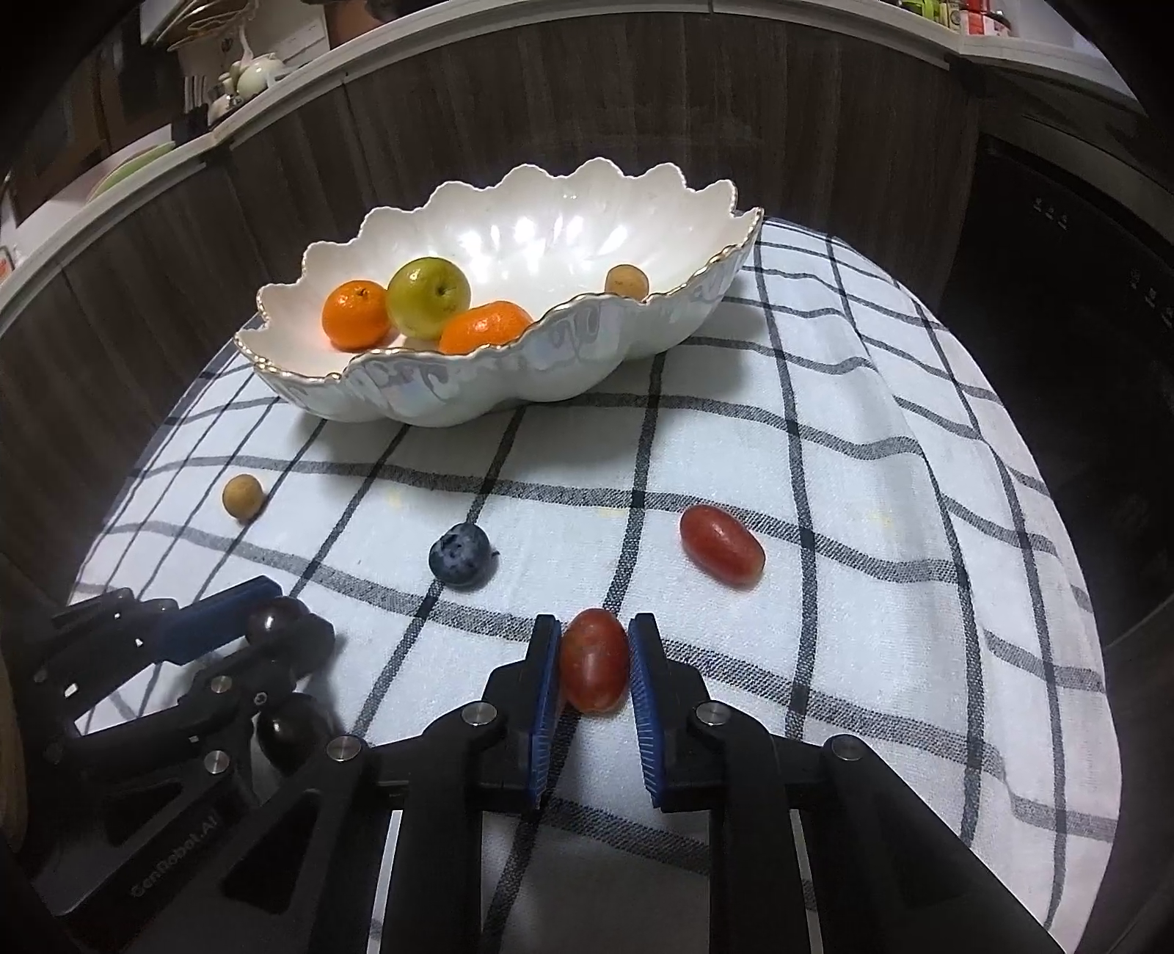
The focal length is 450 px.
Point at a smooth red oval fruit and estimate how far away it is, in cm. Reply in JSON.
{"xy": [593, 654], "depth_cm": 11.3}
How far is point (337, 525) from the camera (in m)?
0.17
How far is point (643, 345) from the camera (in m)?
0.17
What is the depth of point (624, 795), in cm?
10.1
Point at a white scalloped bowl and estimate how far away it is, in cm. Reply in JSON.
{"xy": [536, 240], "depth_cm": 29.7}
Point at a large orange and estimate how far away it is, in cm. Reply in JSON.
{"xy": [495, 323], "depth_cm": 17.4}
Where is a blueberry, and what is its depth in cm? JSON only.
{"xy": [462, 555], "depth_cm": 14.0}
